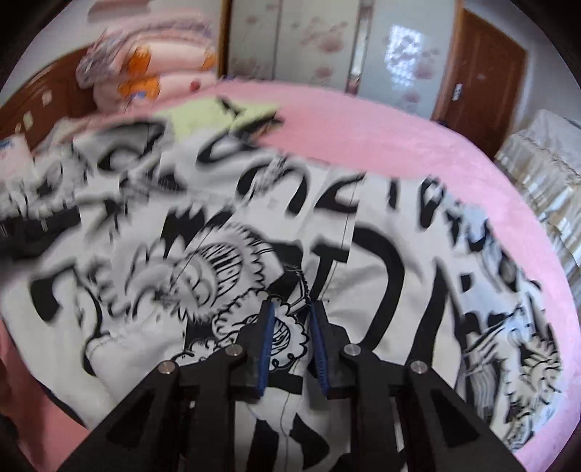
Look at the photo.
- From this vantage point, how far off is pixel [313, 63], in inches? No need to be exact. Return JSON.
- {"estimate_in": 59}
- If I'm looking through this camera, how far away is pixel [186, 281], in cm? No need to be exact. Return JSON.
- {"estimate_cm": 14}
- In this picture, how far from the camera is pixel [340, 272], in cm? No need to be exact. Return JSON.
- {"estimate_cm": 14}
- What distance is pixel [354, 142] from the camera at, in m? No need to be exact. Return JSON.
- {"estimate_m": 0.41}
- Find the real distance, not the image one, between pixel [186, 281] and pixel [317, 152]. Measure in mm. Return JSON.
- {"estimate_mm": 305}
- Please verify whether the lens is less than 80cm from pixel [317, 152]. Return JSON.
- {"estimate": true}
